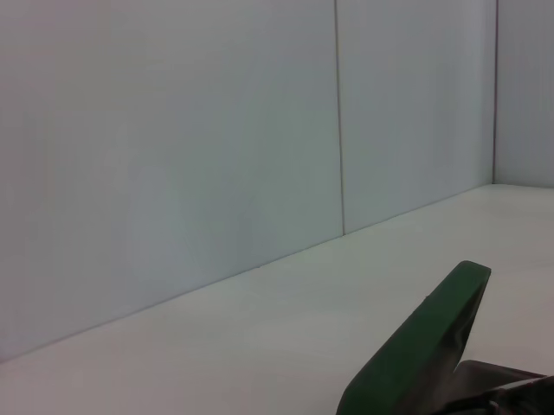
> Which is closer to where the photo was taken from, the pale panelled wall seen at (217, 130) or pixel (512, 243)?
the pale panelled wall seen at (217, 130)
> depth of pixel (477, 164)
33.1 inches
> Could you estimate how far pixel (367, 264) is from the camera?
21.0 inches
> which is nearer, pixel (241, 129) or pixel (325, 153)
pixel (241, 129)
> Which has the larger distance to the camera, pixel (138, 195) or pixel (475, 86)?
pixel (475, 86)
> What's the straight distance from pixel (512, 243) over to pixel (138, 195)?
15.6 inches
